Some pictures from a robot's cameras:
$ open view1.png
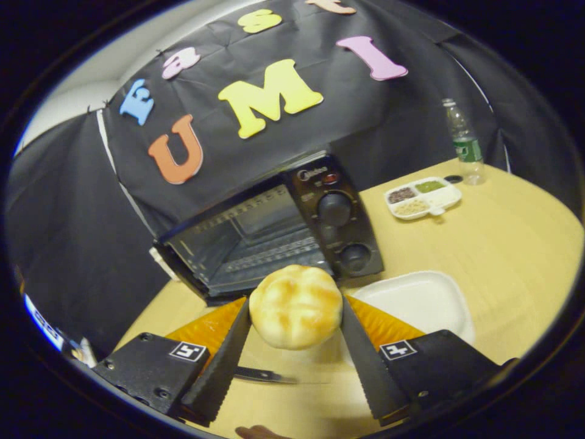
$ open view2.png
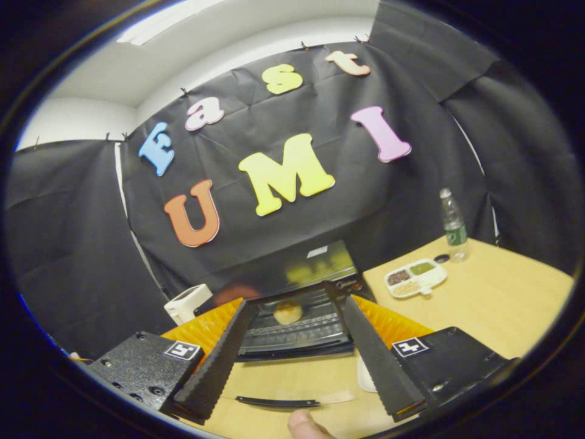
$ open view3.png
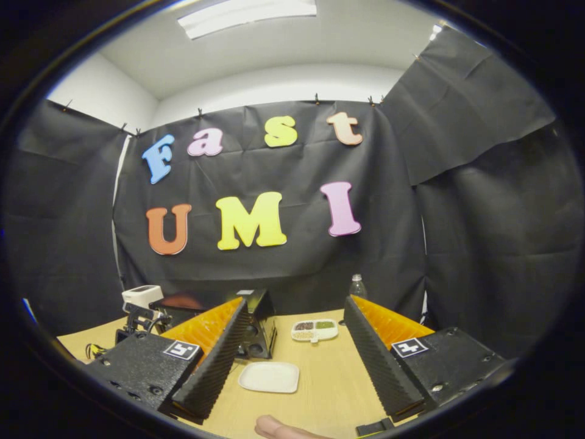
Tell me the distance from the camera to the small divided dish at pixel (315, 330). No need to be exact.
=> 535 millimeters
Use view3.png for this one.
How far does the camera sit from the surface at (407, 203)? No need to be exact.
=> 892 millimeters
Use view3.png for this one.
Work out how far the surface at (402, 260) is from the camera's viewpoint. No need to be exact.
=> 836 millimeters
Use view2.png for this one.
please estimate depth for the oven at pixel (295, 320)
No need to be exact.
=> 421 millimeters
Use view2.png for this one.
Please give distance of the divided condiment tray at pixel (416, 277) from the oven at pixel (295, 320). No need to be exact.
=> 329 millimeters
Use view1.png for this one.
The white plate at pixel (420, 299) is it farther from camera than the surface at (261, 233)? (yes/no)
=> no
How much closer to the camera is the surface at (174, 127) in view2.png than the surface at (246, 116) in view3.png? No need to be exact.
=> 217 millimeters
